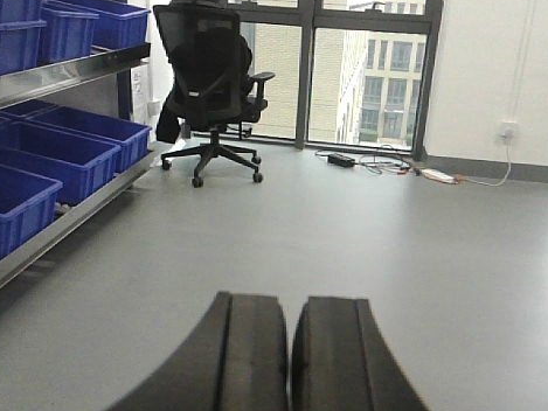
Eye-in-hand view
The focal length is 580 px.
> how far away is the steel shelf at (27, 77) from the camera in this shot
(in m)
I'd say 1.779 m.
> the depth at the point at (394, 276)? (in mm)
I'd estimate 2274 mm.
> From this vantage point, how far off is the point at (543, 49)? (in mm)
I'd estimate 3429 mm.
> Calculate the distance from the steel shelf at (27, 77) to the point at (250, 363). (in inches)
About 74.3 in.
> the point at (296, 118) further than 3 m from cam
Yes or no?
yes
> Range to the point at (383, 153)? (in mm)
3910 mm or so.
